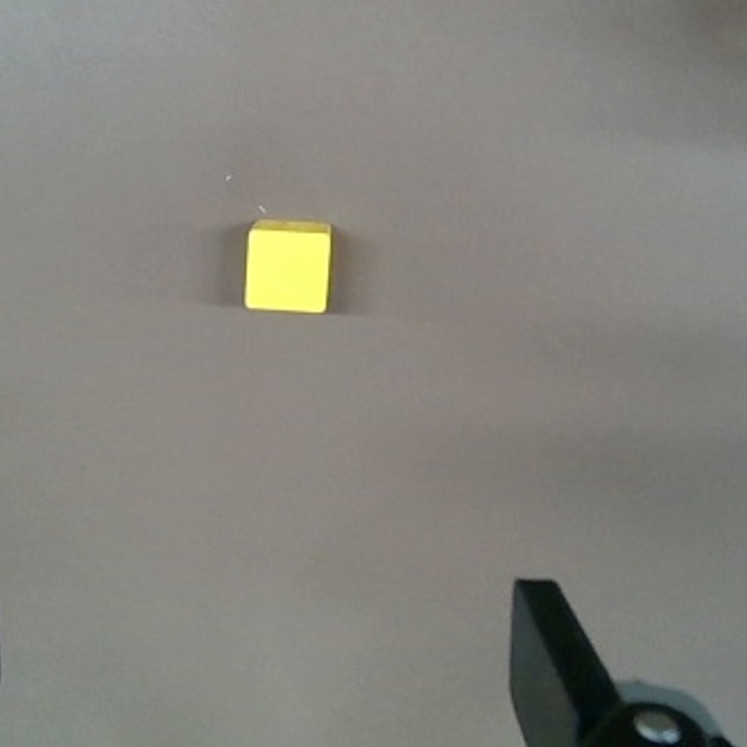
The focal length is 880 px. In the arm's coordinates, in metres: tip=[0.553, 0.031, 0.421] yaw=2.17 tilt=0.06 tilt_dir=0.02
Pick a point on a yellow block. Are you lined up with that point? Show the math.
Yellow block: at (286, 277)
Going straight down, the gripper lands at: (317, 276)
Offset right in the picture ≈ -0.019 m
Offset up in the picture ≈ -0.001 m
Picture right, in the arm's axes = (cos(yaw), sin(yaw)) = (cos(2.17), sin(2.17)) = (-0.564, 0.826)
Picture up, in the arm's axes = (-sin(yaw), cos(yaw)) = (-0.826, -0.564)
Move = offset right × picture right + offset up × picture up = -0.019 × (-0.564, 0.826) + (-0.001) × (-0.826, -0.564) = (0.012, -0.015) m
New position = tip + move = (0.553, 0.031) + (0.012, -0.015) = (0.565, 0.016) m
Length of the move = √(0.012² + (-0.015)²) = 0.019 m
Lined up (within 0.02 m)? 0.019 < 0.02, so yes
